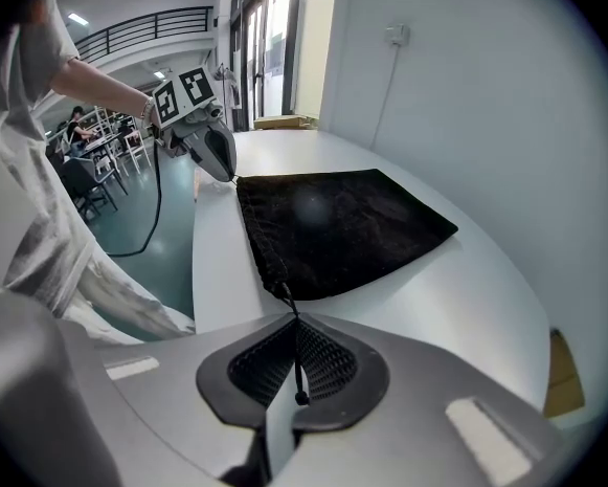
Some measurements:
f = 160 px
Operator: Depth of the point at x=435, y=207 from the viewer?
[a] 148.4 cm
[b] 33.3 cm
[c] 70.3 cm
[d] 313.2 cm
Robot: b
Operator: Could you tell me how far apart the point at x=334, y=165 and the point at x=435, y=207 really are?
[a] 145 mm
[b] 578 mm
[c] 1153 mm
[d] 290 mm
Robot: d
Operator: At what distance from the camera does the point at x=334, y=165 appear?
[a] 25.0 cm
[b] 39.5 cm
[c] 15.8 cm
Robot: b
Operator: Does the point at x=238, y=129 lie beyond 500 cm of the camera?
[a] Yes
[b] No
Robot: b
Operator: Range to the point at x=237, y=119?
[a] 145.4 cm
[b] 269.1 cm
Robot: b
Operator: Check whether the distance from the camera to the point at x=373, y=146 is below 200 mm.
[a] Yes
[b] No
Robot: b
